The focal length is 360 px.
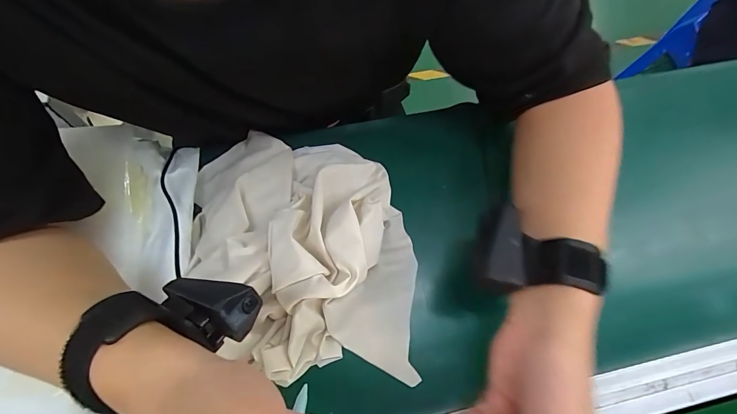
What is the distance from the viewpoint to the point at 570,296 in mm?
240

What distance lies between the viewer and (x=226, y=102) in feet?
0.95

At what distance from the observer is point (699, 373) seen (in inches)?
12.80

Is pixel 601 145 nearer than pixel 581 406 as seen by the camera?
No

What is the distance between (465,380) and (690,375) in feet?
0.69

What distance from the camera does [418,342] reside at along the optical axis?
340 millimetres

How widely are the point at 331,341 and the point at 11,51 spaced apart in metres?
0.29

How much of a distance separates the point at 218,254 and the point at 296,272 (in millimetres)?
85

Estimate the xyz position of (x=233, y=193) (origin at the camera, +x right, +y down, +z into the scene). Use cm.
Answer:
(-12.5, -1.2, 33.1)

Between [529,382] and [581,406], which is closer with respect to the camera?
[581,406]

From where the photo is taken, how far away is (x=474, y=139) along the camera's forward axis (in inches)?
14.27

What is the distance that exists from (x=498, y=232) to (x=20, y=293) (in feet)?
1.06

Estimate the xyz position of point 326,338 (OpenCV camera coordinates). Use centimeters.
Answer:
(-3.7, 11.4, 30.9)

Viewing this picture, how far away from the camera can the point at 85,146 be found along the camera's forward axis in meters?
0.31

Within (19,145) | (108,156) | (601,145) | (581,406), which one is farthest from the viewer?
(108,156)

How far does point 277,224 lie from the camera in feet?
0.96

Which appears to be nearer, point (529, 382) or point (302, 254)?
point (529, 382)

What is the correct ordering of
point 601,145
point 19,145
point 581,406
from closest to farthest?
1. point 581,406
2. point 19,145
3. point 601,145

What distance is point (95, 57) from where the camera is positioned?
225mm

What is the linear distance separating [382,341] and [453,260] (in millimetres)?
104

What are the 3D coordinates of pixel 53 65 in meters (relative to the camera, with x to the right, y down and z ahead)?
(-0.194, -0.087, 0.220)

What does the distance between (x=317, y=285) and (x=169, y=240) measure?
16.4 centimetres

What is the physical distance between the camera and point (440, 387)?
315mm
